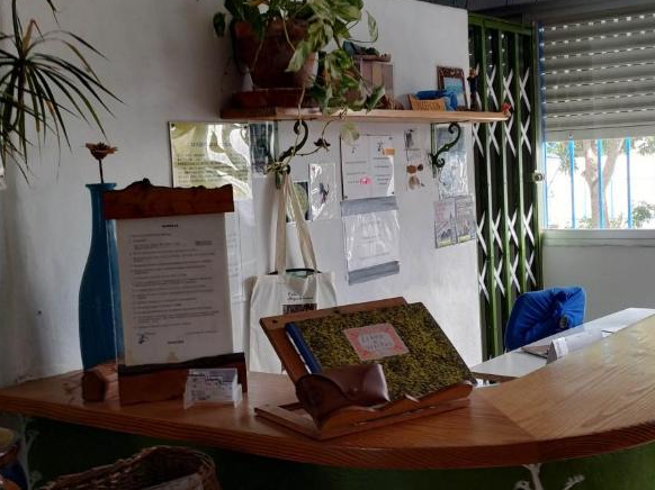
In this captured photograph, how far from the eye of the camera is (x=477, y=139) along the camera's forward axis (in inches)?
165

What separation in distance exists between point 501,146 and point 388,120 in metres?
1.23

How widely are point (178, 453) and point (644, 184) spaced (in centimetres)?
333

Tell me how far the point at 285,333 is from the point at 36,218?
80 centimetres

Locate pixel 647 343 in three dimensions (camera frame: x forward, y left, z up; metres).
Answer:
(2.16, -0.76, -0.23)

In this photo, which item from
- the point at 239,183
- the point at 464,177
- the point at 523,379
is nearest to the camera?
the point at 523,379

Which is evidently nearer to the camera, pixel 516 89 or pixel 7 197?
pixel 7 197

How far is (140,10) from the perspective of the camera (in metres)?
2.43

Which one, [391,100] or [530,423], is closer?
[530,423]

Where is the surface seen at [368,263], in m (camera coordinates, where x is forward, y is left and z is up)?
(3.29, -0.15, -0.07)

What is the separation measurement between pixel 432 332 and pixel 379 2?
1.88 metres

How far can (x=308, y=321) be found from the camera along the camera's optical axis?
5.70ft

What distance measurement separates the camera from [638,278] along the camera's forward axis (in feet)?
14.5

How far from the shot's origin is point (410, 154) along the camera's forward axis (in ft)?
11.6

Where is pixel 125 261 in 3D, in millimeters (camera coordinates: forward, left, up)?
(1927, 415, -33)

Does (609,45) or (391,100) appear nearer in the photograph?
(391,100)

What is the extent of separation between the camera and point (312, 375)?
158 cm

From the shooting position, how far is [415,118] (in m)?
3.37

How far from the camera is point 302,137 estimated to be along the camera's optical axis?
3.00 metres

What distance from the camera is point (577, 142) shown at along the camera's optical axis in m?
4.63

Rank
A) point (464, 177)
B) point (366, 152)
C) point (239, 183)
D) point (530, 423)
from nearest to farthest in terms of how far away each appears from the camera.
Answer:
1. point (530, 423)
2. point (239, 183)
3. point (366, 152)
4. point (464, 177)

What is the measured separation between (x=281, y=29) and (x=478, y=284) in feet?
6.24

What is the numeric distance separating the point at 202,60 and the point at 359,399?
1.37 metres
